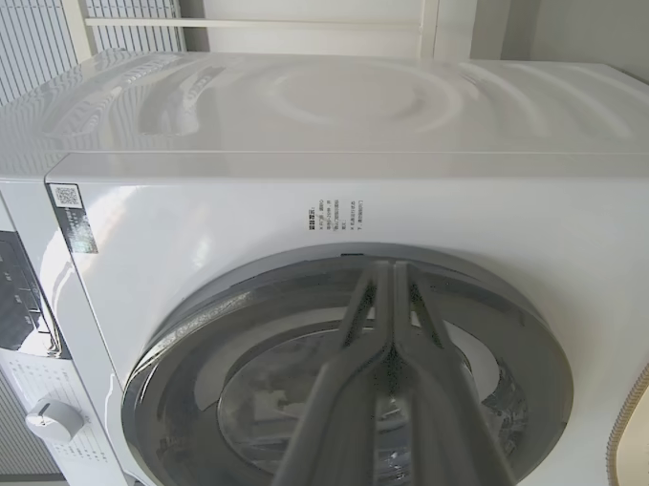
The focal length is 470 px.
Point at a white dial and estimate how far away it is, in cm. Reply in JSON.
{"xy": [55, 421], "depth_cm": 51.4}
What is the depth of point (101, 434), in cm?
54.7
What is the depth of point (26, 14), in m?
1.228
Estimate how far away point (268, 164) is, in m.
0.406
